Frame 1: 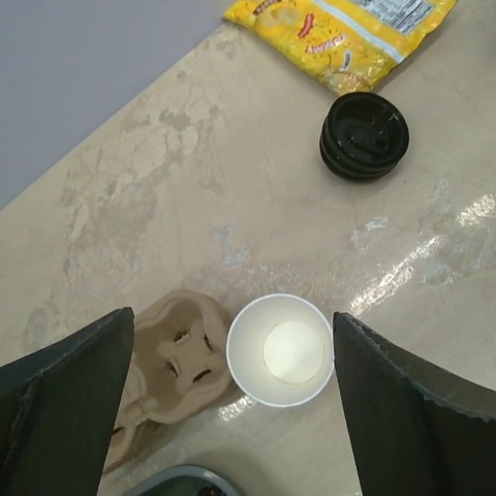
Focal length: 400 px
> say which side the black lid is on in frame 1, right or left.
right
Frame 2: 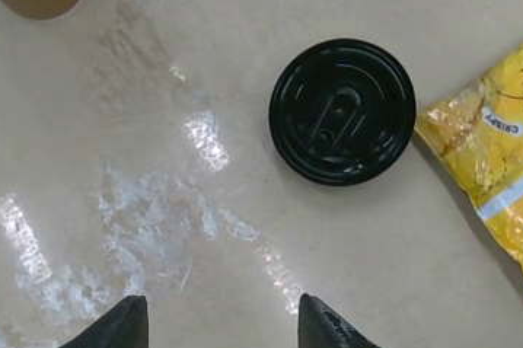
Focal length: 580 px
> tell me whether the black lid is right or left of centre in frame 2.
right
